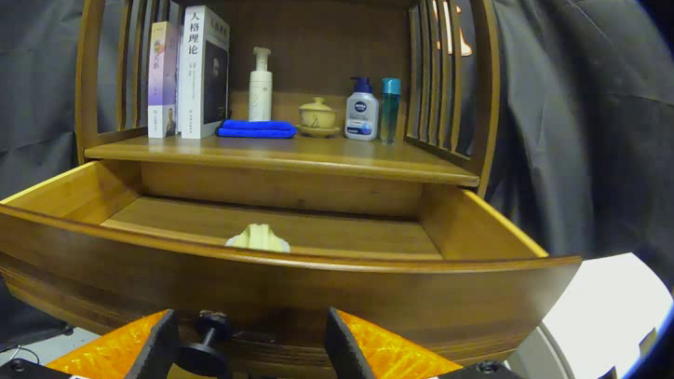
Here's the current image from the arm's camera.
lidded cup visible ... YES
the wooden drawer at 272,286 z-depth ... 14 cm
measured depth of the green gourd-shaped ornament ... Green gourd-shaped ornament not visible
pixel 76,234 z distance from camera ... 13 cm
